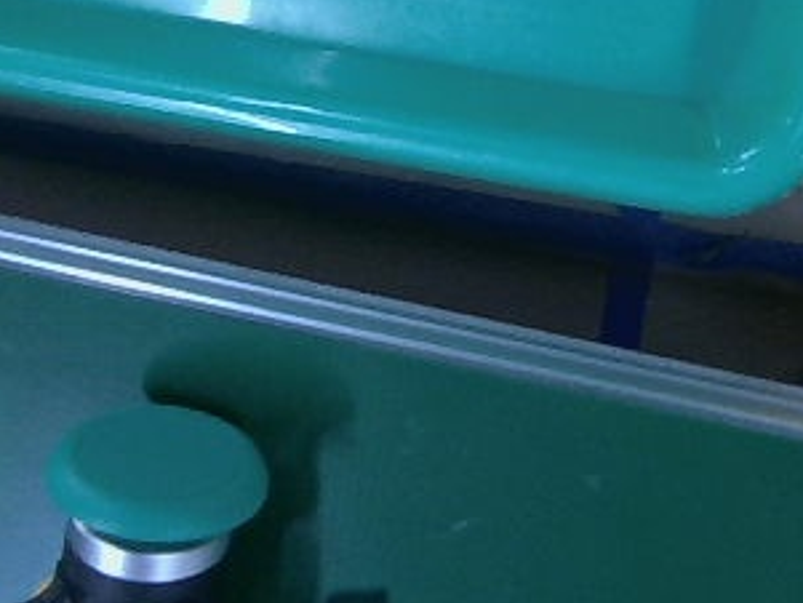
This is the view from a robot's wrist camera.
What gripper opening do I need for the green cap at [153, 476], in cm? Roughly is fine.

I'd estimate 3 cm.

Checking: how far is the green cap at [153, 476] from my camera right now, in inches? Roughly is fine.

It's roughly 9 in from the lens.

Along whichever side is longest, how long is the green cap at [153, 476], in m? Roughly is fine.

It measures roughly 0.04 m.

